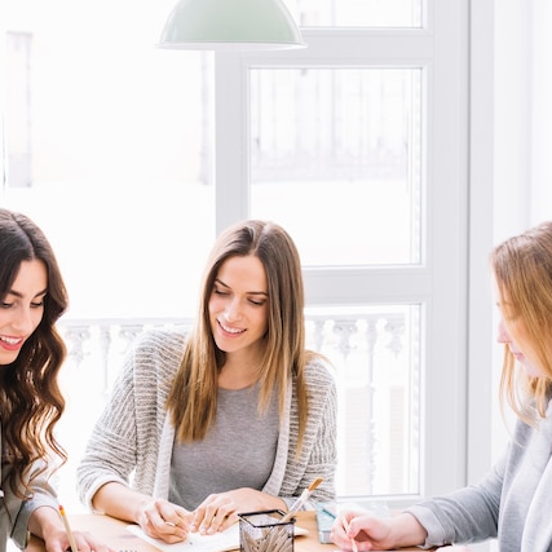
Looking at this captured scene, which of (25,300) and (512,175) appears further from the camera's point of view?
(512,175)

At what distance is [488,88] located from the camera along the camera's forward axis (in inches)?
118

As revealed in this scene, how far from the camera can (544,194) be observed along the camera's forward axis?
2.78 m

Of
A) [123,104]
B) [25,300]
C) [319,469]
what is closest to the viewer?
[25,300]

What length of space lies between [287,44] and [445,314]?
1293 mm

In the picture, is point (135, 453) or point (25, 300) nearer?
point (25, 300)

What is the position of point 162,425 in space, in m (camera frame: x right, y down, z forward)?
(-0.25, 0.33, 2.31)

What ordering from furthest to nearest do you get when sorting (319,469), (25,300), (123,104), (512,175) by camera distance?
(123,104)
(512,175)
(319,469)
(25,300)

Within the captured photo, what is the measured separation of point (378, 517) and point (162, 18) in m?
2.34

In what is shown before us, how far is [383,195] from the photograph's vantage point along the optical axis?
3.13m

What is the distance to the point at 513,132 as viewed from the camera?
2.92 meters

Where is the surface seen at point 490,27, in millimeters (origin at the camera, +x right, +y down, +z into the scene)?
(602, -697, 2972)

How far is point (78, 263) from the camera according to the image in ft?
14.7

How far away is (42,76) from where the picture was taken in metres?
4.52

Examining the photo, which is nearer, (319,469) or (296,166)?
(319,469)

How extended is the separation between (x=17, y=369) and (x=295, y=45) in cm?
82

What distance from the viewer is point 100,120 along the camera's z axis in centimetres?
435

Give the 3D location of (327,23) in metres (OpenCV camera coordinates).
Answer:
(0.15, -0.72, 3.02)

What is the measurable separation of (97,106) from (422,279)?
1855 millimetres

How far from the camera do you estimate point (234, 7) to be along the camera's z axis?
6.39ft

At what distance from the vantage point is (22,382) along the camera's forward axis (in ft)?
6.63

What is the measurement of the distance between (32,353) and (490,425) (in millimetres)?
1545

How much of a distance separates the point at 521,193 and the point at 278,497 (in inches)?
46.3
